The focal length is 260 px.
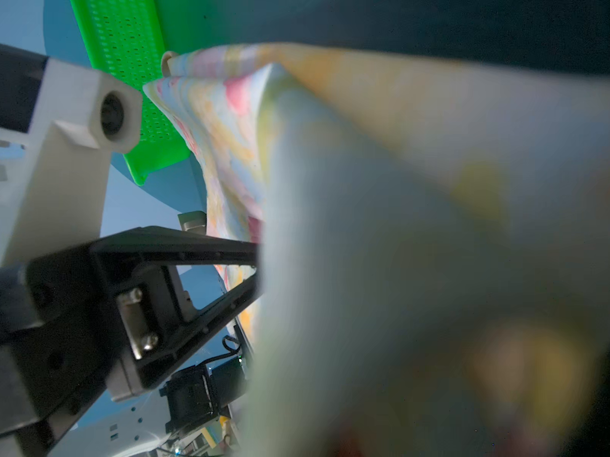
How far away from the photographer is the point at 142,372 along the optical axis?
0.363 ft

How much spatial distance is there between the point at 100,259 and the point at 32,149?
1.81 inches

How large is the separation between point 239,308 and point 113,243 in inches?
2.38

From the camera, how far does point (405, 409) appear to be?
0.240 feet

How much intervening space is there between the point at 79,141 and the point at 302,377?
12.7 cm

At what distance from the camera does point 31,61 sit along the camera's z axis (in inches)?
3.88

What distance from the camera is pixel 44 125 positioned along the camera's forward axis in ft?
0.34

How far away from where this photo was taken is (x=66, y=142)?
11.3 centimetres

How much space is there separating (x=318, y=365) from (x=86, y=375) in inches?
3.59

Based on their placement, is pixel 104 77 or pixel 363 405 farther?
pixel 104 77

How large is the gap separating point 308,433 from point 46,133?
134 mm

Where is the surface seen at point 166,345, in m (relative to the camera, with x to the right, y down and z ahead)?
(-0.057, 0.045, 0.116)

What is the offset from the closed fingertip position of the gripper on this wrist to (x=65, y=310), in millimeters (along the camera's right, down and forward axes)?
(-90, -18, 2)

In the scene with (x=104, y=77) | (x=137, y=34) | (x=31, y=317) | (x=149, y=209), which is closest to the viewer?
(x=31, y=317)

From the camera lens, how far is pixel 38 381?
0.09 metres

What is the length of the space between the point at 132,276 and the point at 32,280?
2.6 cm

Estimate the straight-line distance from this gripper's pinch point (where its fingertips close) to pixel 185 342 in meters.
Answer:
0.07

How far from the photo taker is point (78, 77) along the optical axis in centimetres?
10.8

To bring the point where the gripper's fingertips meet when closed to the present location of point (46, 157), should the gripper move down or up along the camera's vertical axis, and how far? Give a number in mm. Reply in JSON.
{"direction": "up", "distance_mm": 71}

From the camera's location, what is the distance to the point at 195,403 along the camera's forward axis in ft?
1.47

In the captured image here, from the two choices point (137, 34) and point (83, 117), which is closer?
point (83, 117)

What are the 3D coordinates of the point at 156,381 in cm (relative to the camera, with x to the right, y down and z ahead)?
(-6.0, 5.8, 11.5)

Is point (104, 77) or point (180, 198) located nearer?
point (104, 77)

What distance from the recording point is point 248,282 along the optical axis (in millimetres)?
142

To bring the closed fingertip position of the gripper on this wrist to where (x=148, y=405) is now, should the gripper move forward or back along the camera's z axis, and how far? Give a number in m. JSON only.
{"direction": "forward", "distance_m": 0.322}

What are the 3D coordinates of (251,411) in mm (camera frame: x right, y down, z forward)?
(-13, 44, 71)

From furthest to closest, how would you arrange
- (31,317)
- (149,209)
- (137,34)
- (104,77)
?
(149,209) → (137,34) → (104,77) → (31,317)
